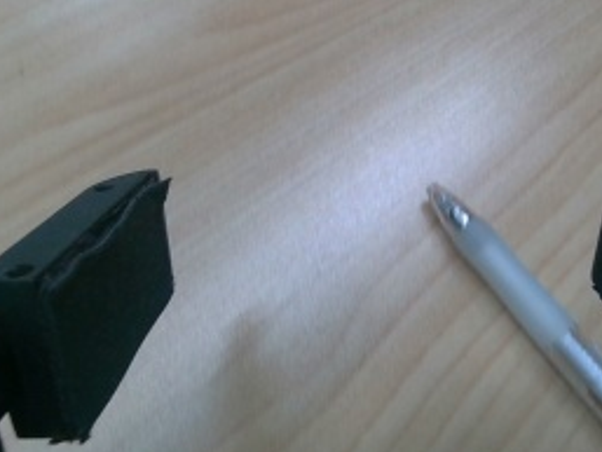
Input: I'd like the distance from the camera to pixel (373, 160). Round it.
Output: Approx. 16 cm.
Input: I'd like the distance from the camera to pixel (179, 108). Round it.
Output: Approx. 17 cm.
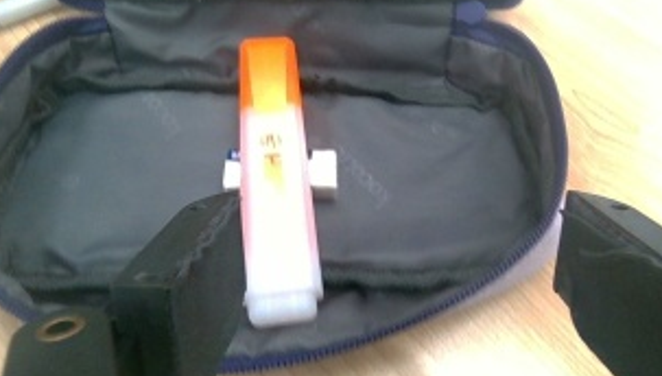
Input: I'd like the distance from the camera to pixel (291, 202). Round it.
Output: Approx. 16 cm.
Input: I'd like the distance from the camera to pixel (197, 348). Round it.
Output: Approx. 7 cm.
